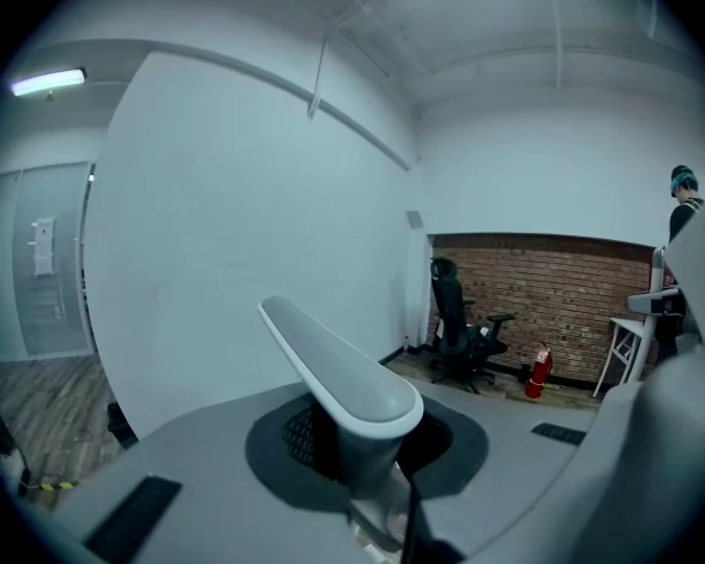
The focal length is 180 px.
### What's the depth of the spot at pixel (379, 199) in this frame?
Roughly 57.1 inches from the viewpoint.

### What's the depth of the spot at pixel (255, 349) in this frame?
Roughly 33.5 inches from the viewpoint.

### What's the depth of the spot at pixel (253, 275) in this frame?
Roughly 32.6 inches from the viewpoint.

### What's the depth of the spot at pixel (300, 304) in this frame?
Roughly 40.6 inches from the viewpoint.

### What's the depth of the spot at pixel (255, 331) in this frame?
Roughly 33.4 inches from the viewpoint.

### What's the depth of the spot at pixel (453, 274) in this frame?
Roughly 46.2 inches from the viewpoint.

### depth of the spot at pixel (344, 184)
It's roughly 46.0 inches from the lens.

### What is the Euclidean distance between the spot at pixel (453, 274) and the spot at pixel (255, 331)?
roughly 50.7 inches

